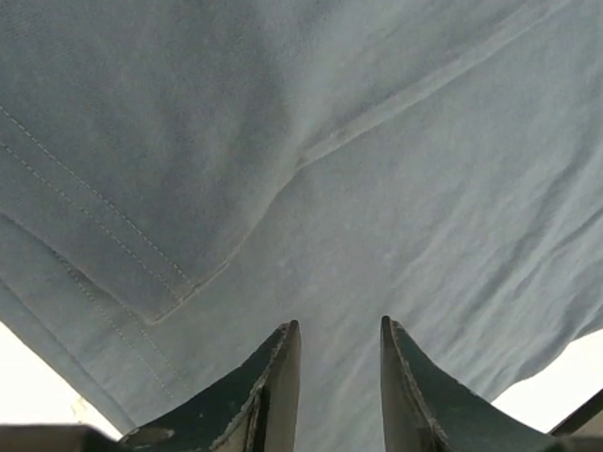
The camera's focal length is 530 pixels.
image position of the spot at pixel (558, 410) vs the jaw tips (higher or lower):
Lower.
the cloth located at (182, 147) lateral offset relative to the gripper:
Left: 5 cm.
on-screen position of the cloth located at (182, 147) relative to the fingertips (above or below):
Above.
